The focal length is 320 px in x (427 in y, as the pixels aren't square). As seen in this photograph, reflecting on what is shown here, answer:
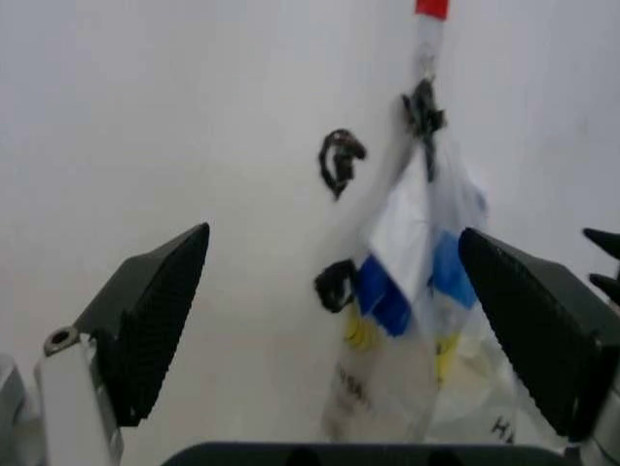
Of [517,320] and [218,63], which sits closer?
[517,320]

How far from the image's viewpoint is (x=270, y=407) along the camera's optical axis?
449mm

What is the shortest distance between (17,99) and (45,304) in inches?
6.36

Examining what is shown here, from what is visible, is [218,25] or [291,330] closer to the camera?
[218,25]

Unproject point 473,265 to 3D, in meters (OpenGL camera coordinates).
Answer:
(0.060, -0.009, -0.116)

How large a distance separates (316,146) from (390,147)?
0.105 meters

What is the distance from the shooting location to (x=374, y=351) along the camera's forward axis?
0.433 m

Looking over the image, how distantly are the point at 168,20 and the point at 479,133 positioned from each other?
424 millimetres

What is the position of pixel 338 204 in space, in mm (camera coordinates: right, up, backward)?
(38, 29, -425)

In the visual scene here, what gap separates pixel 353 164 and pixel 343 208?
0.046 meters

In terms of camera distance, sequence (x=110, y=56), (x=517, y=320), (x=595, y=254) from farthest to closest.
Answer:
(x=595, y=254)
(x=110, y=56)
(x=517, y=320)

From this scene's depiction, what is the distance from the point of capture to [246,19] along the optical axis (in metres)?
0.354

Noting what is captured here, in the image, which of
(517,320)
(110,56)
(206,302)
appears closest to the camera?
(517,320)

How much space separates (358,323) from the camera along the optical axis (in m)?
0.441

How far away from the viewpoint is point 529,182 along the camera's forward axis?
512 mm

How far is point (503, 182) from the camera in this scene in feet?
1.631

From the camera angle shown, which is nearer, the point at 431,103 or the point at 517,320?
the point at 517,320

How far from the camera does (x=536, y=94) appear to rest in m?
0.483

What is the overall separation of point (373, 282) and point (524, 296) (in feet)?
1.066

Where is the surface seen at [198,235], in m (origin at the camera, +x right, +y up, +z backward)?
(-0.040, -0.001, -0.113)

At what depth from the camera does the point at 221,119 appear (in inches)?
14.38

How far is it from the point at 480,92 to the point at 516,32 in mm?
81

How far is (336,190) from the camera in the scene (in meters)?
0.420
